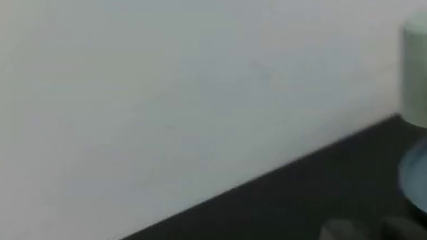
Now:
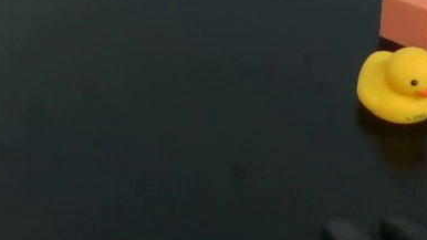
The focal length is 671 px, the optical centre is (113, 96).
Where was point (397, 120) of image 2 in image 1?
out of view
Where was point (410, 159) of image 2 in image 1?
out of view
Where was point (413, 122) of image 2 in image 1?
out of view
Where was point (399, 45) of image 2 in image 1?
out of view
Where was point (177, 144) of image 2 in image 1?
out of view
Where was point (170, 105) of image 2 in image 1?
out of view
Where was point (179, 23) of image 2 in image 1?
out of view
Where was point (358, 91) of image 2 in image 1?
out of view
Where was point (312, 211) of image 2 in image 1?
out of view
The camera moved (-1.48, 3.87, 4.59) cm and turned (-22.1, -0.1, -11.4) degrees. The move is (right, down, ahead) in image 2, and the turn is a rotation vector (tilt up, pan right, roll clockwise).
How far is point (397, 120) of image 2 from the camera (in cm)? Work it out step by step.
Match in image 1: out of view, so can't triangulate
Depth ≈ 42.6 cm
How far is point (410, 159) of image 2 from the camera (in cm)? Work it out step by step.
Match in image 1: out of view, so can't triangulate
Depth ≈ 40.5 cm
